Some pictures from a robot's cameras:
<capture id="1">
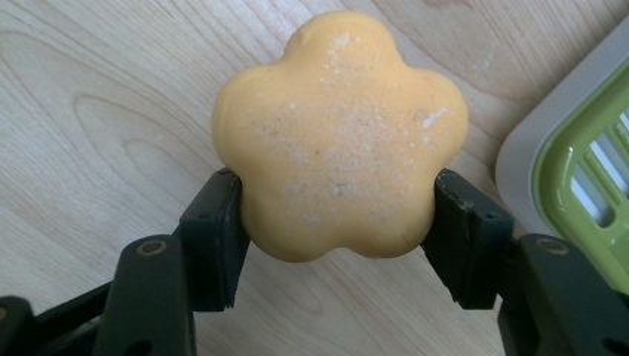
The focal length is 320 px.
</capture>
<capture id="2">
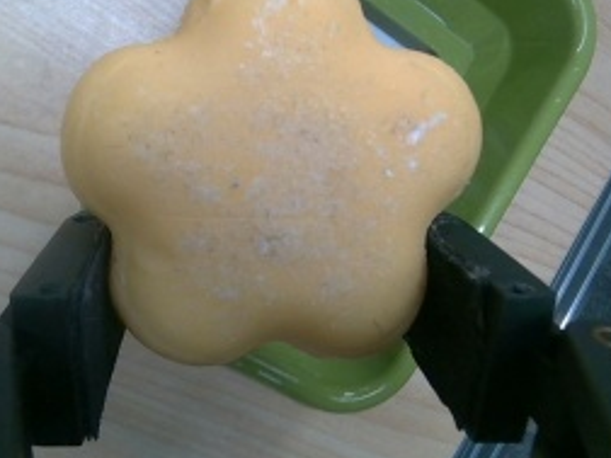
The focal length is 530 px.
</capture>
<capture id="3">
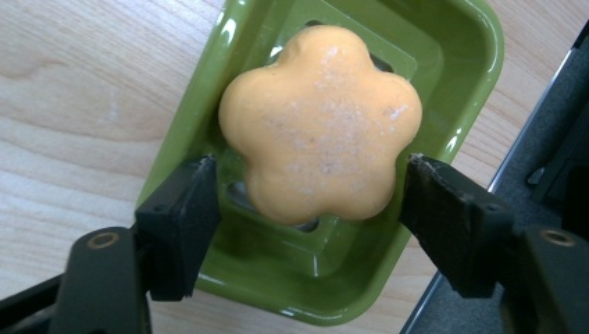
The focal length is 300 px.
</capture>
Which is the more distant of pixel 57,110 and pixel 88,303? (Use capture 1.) Pixel 57,110.
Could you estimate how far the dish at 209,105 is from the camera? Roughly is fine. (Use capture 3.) The camera is 4in from the dish at 209,105.
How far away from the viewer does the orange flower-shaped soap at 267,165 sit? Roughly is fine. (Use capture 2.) That's 3in.
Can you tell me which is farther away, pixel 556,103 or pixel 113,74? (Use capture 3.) Pixel 556,103 lies farther out.
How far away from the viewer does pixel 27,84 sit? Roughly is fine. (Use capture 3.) 4in, roughly.
